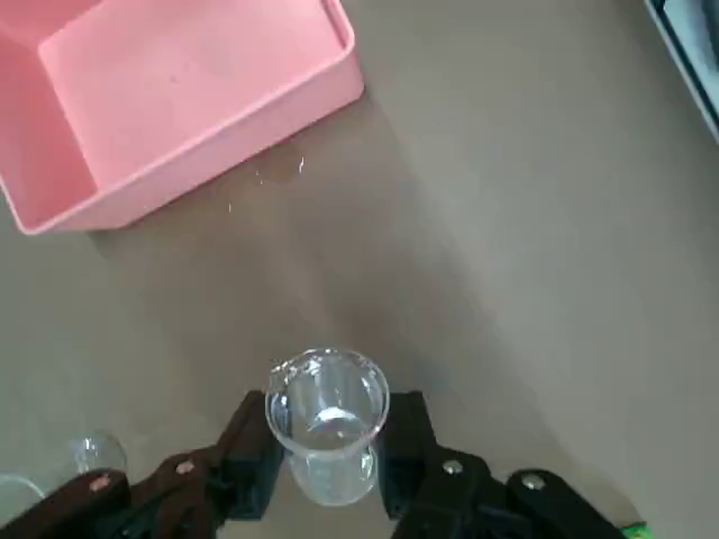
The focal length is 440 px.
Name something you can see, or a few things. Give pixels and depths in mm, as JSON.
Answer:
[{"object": "pink tray", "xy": [170, 90], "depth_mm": 442}]

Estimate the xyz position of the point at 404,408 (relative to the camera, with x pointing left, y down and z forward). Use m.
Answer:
(-0.013, 0.041, 0.132)

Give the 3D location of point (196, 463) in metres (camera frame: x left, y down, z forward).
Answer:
(0.040, 0.045, 0.103)

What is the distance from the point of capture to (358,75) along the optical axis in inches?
14.37

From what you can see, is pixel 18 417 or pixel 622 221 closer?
pixel 622 221

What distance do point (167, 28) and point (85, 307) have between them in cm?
30.8

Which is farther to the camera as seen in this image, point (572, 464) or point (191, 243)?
point (191, 243)

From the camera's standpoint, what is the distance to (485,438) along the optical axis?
405 millimetres

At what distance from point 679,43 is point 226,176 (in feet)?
1.385

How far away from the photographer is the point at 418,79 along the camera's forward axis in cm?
40.1

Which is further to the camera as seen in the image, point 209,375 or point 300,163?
point 209,375

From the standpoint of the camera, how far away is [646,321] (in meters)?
0.376

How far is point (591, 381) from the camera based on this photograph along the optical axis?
15.20 inches

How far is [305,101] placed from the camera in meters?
0.357

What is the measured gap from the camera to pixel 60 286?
0.478 meters

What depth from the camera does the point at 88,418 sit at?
18.86 inches

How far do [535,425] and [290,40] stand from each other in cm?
43.1

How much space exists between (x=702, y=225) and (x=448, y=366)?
0.813 ft
